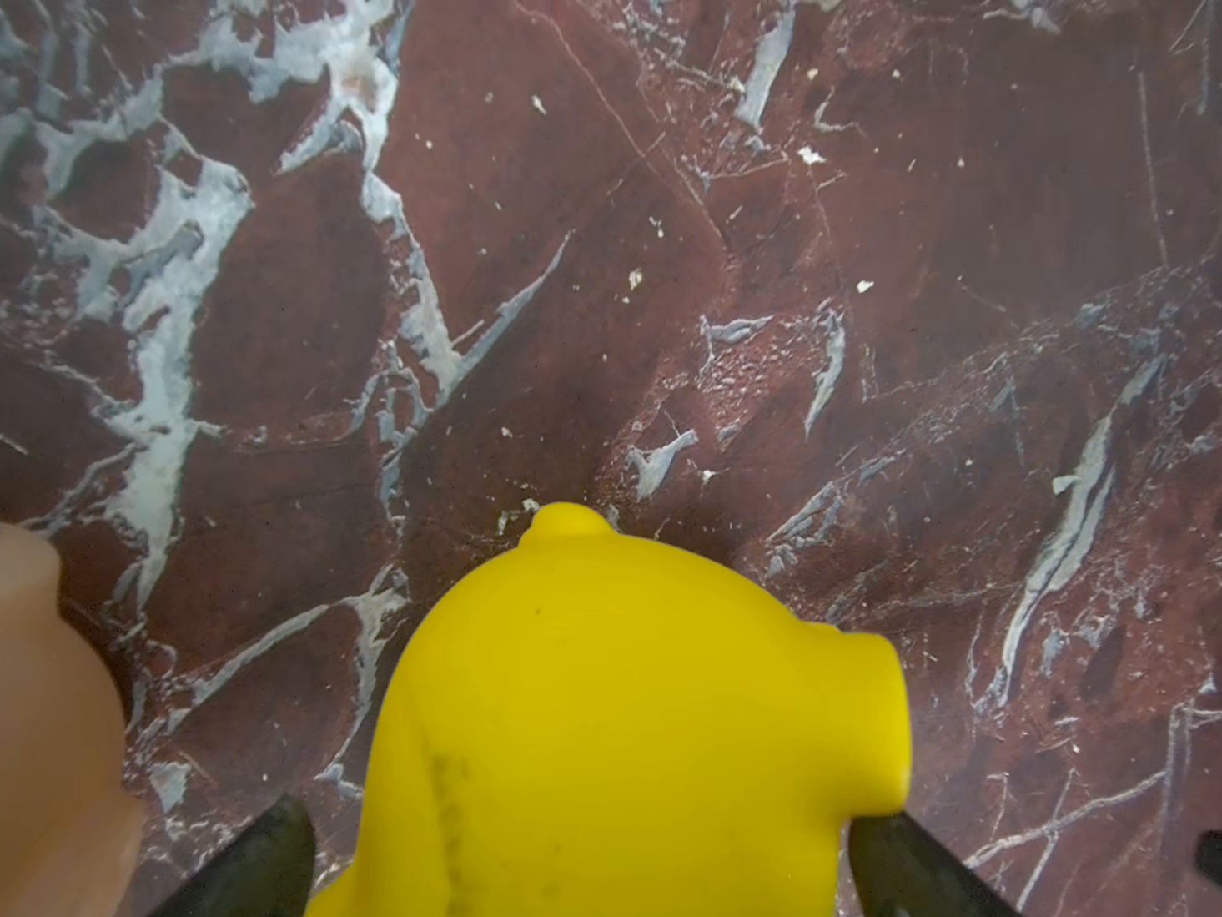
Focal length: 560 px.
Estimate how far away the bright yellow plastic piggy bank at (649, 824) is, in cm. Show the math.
True size ≈ 7.8 cm
Edges: (376, 733), (835, 887)
Apparent size = √((835 - 376)² + (887 - 733)²) = 484 px
Depth = focal length · true size / apparent size = 560 · 7.8 / 484 = 9.0 cm
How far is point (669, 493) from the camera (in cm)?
17.5
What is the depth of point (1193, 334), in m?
0.20
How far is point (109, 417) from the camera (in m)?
0.15
